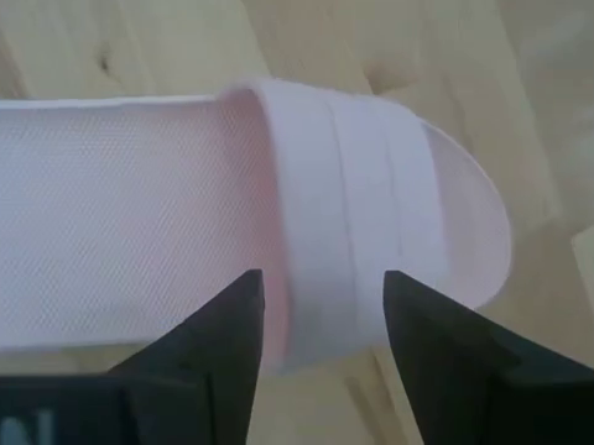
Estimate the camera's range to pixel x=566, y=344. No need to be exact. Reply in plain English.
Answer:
Somewhere near 24 cm.
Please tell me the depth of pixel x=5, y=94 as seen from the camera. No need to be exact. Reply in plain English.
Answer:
About 15 cm from the camera.
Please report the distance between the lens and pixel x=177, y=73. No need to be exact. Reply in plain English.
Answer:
I'd estimate 17 cm.
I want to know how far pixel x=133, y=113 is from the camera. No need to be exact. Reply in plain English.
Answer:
It's roughly 16 cm from the lens.
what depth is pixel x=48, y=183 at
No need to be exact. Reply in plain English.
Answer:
I'd estimate 15 cm.
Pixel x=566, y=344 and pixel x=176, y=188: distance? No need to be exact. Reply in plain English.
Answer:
~24 cm
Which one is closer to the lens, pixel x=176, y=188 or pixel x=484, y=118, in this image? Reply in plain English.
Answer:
It looks like pixel x=176, y=188 is nearer.
